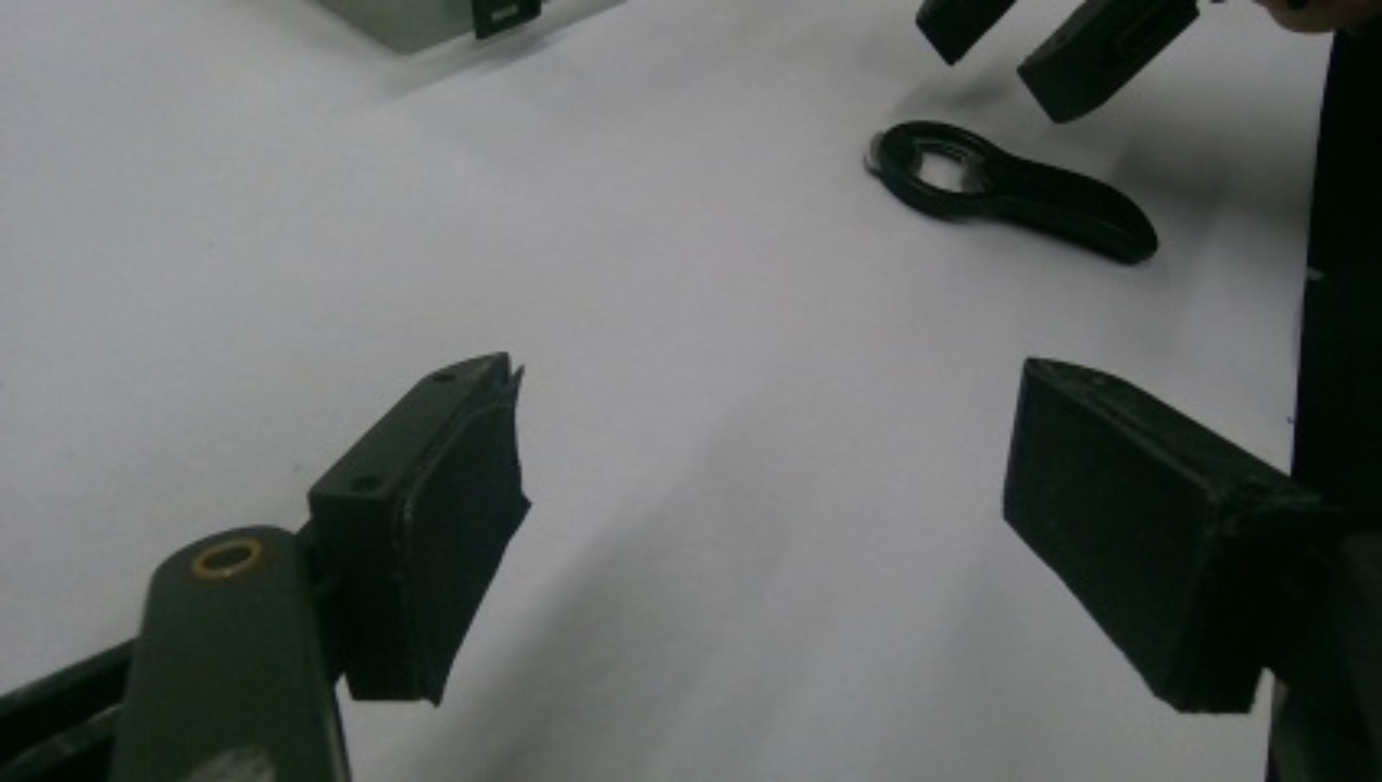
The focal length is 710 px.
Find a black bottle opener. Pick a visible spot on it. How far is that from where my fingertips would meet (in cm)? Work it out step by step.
Where the fingertips would meet: pixel (754, 404), depth ≈ 11.2 cm
Black bottle opener: pixel (1034, 193), depth ≈ 23.1 cm
Ahead = object depth − fingertip depth = 23.1 − 11.2 = 11.9 cm
Right of the fingertips ≈ 10.3 cm
Down from the fingertips ≈ -6.7 cm
Distance = √(ahead² + right² + down²) = √(11.9² + 10.3² + (-6.7)²) = 17.1 cm
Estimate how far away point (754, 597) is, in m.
0.141
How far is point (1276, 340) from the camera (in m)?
0.225
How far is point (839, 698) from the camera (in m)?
0.132
